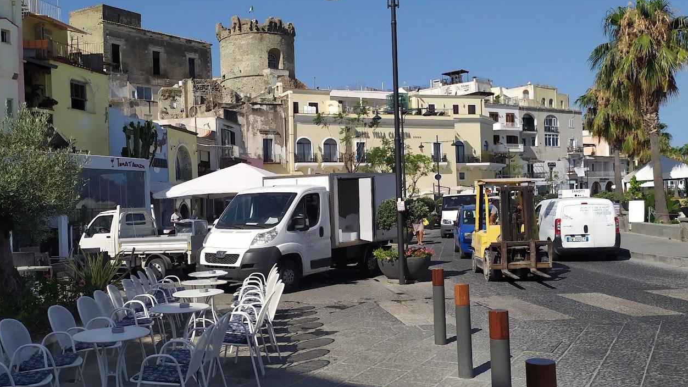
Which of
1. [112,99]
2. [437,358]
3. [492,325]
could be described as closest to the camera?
[492,325]

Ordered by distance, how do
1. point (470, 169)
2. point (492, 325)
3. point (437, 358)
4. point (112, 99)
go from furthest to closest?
point (470, 169)
point (112, 99)
point (437, 358)
point (492, 325)

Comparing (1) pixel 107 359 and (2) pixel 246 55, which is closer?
(1) pixel 107 359

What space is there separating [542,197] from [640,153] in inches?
556

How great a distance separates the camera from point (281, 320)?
10526 mm

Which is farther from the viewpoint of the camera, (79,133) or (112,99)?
(112,99)

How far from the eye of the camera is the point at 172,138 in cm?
3730

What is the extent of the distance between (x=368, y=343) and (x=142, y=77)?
48622mm

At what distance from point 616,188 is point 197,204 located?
24632 millimetres

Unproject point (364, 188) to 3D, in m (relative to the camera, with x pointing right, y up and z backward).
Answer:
(0.47, 0.11, -16.45)

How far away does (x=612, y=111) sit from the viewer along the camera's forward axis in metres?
30.8

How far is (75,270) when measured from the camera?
1061 cm

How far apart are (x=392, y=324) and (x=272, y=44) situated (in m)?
62.1

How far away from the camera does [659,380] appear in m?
6.54

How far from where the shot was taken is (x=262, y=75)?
6782cm

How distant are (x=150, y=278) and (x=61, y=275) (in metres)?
5.20

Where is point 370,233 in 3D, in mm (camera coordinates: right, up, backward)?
(631, -947, -16507)

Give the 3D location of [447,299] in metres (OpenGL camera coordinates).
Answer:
(1.84, -1.89, -12.43)

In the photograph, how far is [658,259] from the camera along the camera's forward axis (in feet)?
60.6

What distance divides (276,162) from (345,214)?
38061 millimetres

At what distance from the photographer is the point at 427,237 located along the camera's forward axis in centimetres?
3314

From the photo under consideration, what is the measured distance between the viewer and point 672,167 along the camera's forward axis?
3493 centimetres
